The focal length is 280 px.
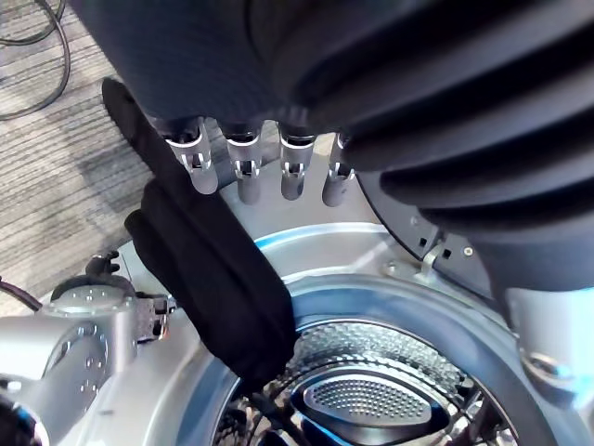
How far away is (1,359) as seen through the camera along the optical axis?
15.0 centimetres

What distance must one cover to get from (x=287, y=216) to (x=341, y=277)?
108mm

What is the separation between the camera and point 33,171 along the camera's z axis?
0.398 m

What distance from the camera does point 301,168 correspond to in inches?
6.31

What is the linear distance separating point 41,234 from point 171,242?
0.286 metres

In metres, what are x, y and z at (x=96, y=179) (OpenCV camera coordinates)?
(-0.327, -0.083, 0.444)

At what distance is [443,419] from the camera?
626mm

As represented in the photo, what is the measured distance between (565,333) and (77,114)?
53.4 cm

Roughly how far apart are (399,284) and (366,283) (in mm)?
34

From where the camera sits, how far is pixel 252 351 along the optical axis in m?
0.310

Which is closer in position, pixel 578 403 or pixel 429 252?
pixel 578 403

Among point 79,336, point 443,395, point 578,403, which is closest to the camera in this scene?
point 578,403

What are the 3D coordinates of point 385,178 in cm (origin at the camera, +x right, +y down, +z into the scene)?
(2.1, -1.4, 7.3)

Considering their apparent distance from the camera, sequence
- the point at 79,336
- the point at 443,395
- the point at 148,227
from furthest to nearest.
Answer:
the point at 443,395 → the point at 148,227 → the point at 79,336

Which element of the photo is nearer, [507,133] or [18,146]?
[507,133]

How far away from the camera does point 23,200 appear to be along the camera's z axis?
40.8 cm

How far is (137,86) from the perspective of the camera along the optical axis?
76 millimetres

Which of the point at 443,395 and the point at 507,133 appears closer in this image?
the point at 507,133

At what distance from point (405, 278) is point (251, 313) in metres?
0.166

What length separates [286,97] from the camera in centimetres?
6.9

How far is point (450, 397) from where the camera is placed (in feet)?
2.004

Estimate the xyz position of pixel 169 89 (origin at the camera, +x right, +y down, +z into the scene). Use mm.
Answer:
(-36, -39, 76)
